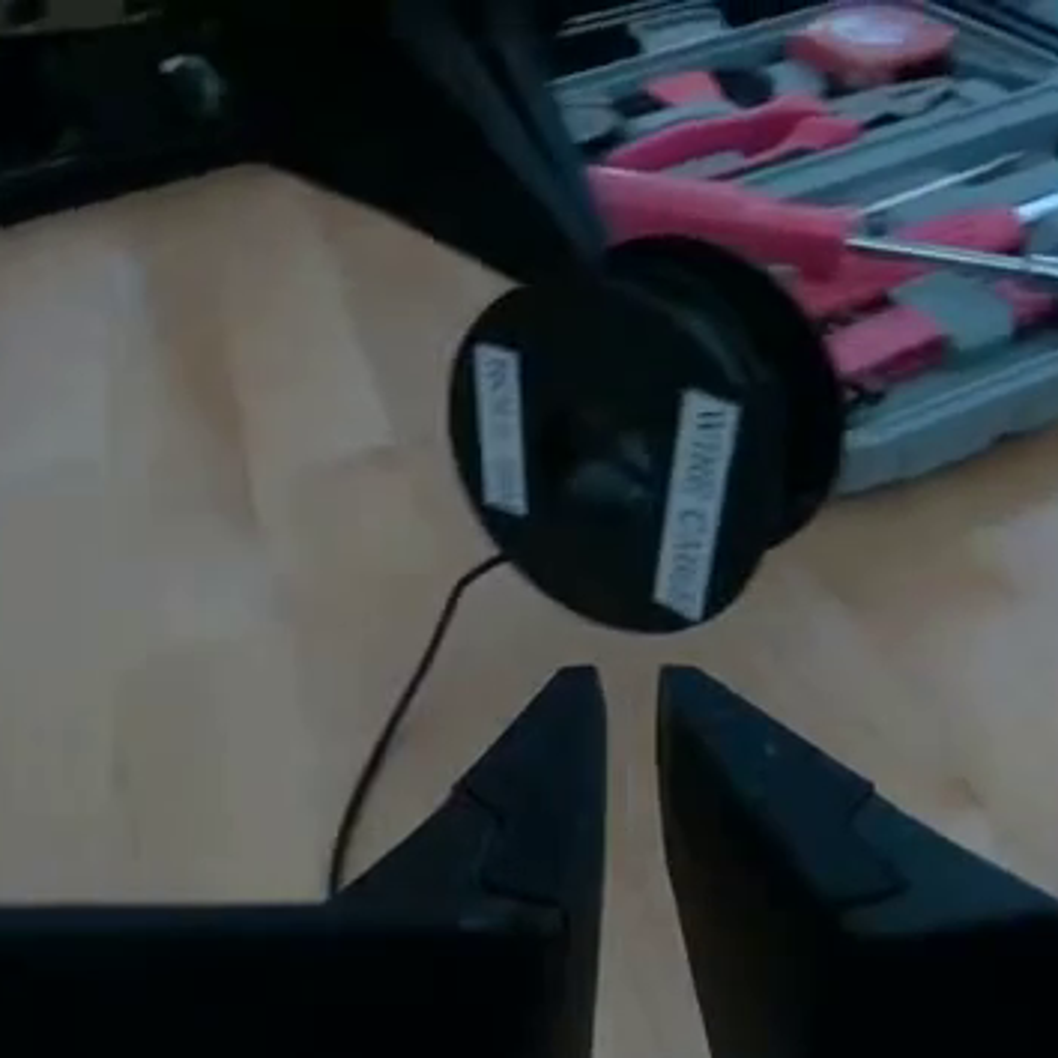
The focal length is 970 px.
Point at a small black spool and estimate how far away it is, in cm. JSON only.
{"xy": [644, 393], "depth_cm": 15.6}
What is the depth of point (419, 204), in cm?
19.3
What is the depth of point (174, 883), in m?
0.20
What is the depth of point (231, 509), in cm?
28.4
